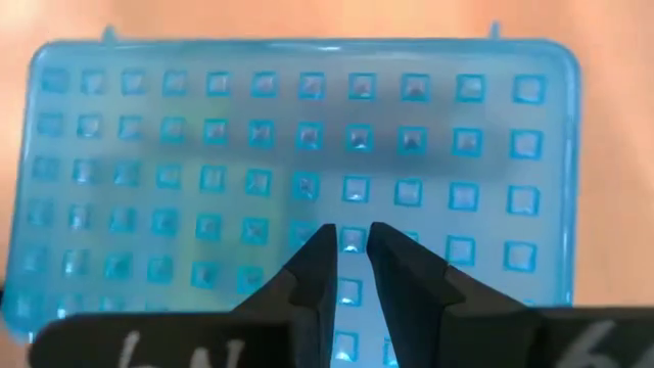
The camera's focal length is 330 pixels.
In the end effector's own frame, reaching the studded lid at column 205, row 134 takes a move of 2 inches to the left, 1 inch up and 1 inch forward.
